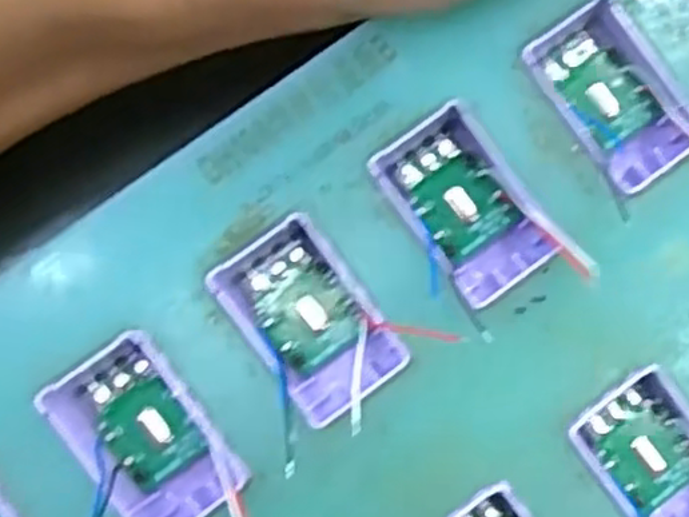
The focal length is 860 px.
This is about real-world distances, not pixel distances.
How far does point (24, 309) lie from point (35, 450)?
0.022 meters

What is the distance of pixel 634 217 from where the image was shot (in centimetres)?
14.0

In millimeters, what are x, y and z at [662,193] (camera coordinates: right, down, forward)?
(54, -11, 140)

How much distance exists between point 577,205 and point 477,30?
0.113ft

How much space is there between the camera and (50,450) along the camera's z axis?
0.144 metres

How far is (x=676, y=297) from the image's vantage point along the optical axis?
139mm

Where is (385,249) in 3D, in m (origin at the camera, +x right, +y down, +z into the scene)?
(0.007, -0.002, 0.144)

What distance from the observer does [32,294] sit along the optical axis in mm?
146

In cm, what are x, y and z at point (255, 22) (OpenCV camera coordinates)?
(-1.4, -3.7, 14.1)

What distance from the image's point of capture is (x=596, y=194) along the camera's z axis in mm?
141

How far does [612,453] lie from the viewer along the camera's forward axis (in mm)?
144

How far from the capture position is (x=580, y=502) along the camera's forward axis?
0.450ft

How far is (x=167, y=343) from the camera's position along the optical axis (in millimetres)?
146

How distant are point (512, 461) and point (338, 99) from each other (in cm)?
6.7

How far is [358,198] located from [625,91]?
5.2 centimetres

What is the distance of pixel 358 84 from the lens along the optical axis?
14.6cm

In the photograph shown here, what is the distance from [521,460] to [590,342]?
23 millimetres

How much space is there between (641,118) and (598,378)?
4.8 cm
